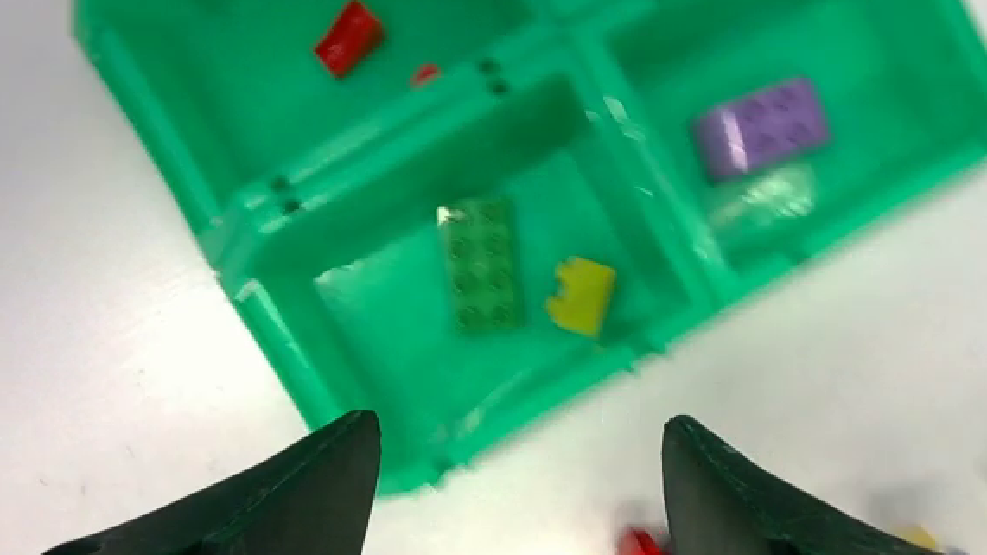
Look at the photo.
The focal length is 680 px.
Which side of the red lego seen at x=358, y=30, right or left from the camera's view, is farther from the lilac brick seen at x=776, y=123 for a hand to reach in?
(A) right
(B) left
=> (B)
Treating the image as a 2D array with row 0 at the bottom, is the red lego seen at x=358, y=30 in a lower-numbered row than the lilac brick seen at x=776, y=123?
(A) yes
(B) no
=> (B)
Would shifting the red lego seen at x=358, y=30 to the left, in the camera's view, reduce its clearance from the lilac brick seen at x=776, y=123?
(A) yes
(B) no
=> (B)
